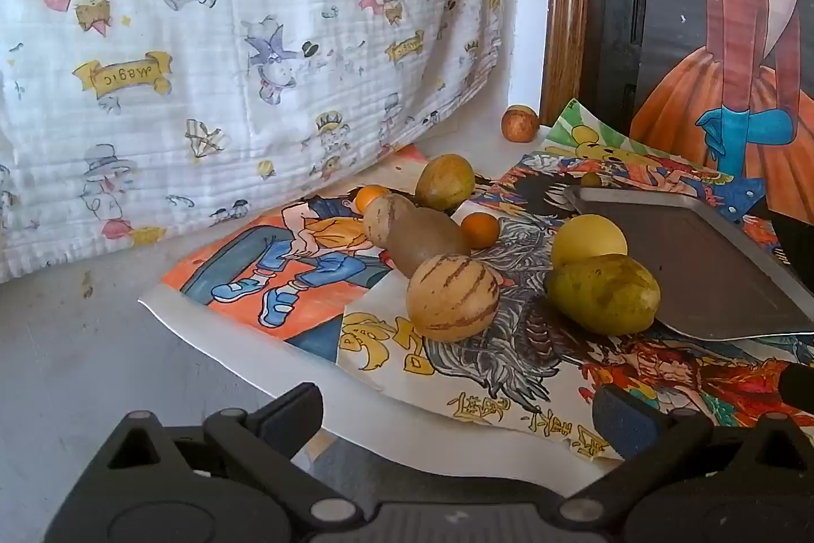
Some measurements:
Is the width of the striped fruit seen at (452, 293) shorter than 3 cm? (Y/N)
N
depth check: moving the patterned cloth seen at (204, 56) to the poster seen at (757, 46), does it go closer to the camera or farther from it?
farther
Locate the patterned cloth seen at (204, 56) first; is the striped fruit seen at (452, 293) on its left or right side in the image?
right
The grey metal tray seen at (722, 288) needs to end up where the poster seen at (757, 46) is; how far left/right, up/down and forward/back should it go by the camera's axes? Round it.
right by 45 cm; up by 55 cm; forward by 35 cm
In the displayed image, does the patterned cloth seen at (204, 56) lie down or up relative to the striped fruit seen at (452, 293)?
up
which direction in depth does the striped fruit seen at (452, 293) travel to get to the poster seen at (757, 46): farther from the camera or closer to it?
farther
